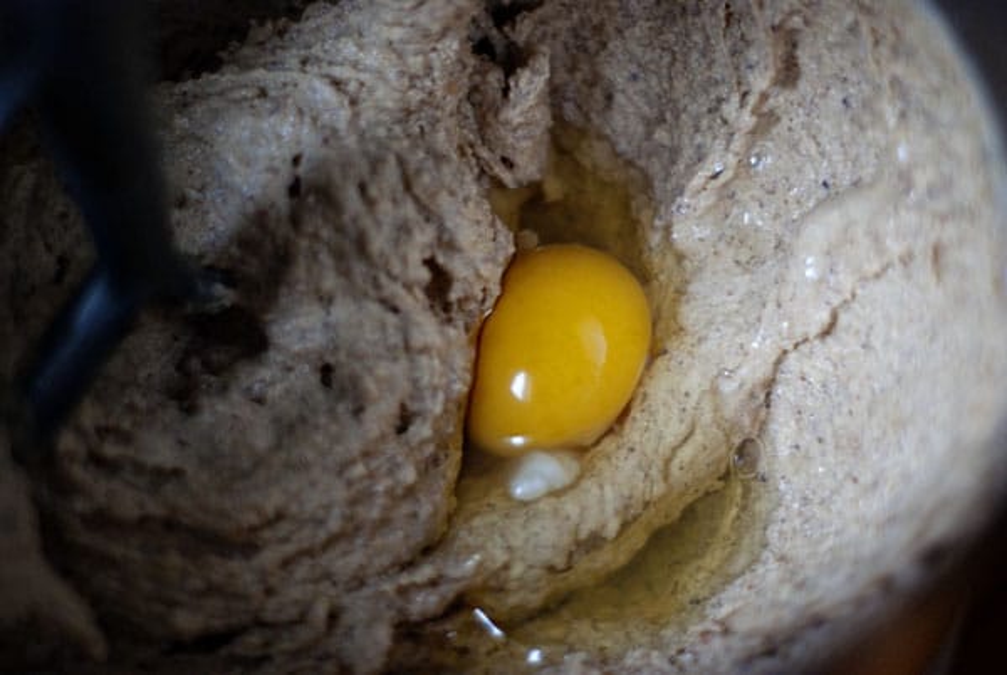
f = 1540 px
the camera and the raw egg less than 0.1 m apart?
no

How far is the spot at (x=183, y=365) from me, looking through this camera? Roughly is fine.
0.26 m

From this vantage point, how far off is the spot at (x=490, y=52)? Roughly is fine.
0.29 m

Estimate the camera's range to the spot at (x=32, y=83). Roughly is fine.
0.21 m

